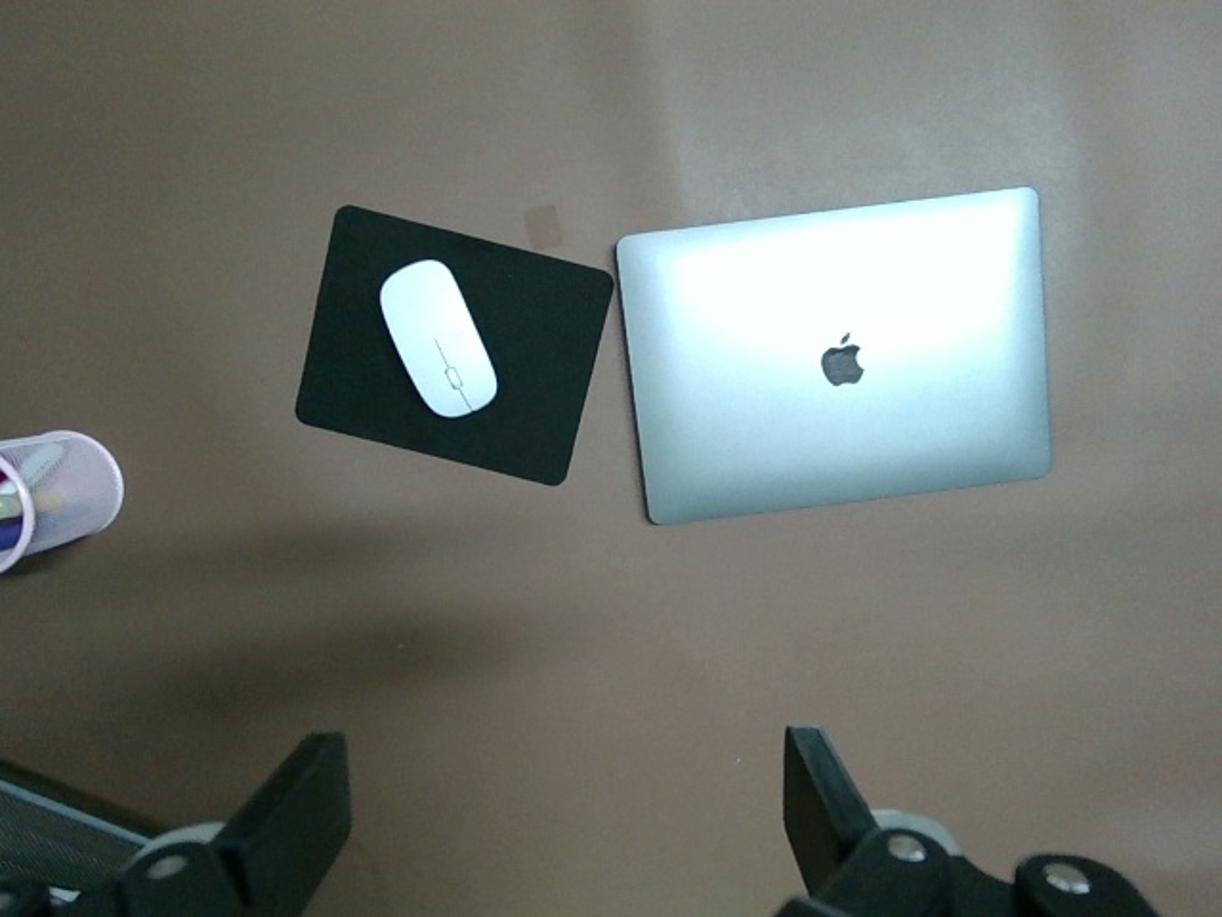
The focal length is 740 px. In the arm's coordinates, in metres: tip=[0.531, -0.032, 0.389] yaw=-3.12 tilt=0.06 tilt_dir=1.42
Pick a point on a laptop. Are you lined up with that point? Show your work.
Laptop: at (842, 354)
Spot straight below the gripper: (609, 471)
Gap right in the picture ≈ 0.172 m
Gap up in the picture ≈ 0.082 m
Picture right, in the arm's axes = (cos(yaw), sin(yaw)) = (cos(-3.12), sin(-3.12)) = (-1.000, -0.022)
Picture up, in the arm's axes = (-sin(yaw), cos(yaw)) = (0.022, -1.000)
Move = gap right × picture right + gap up × picture up = 0.172 × (-1.000, -0.022) + 0.082 × (0.022, -1.000) = (-0.170, -0.086) m
Target = tip + move = (0.531, -0.032) + (-0.170, -0.086) = (0.361, -0.118) m
Distance to move = √((-0.170)² + (-0.086)²) = 0.191 m
Lined up (within 0.02 m)? 0.191 ≥ 0.02, so no
